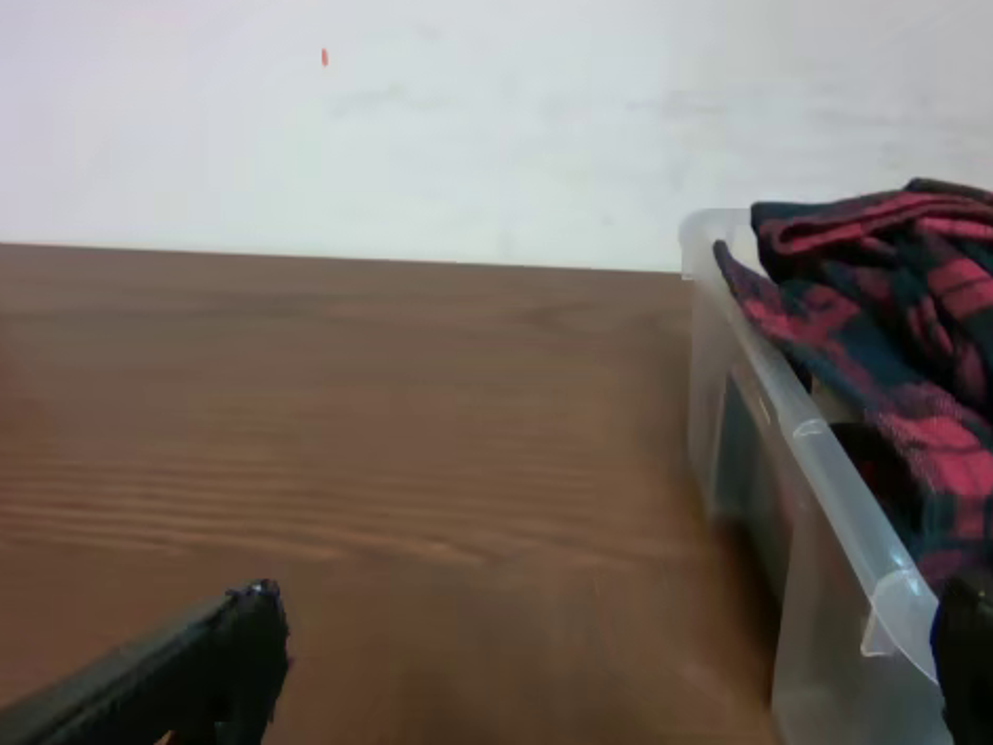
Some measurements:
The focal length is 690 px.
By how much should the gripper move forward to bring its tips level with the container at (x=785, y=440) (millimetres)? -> 96 millimetres
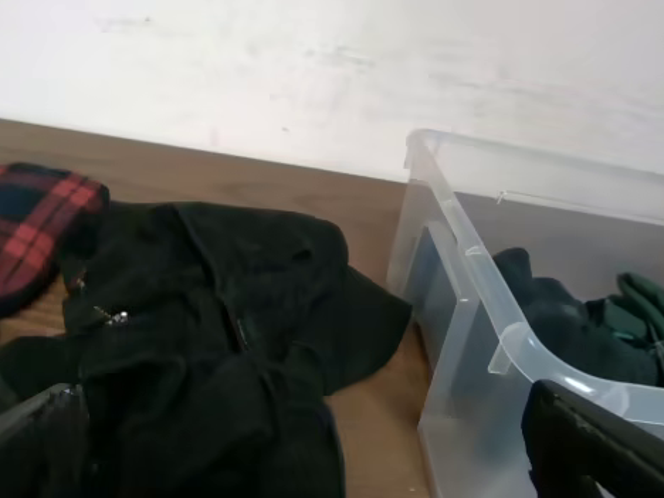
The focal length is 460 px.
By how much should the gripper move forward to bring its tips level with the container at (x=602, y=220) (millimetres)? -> 304 millimetres
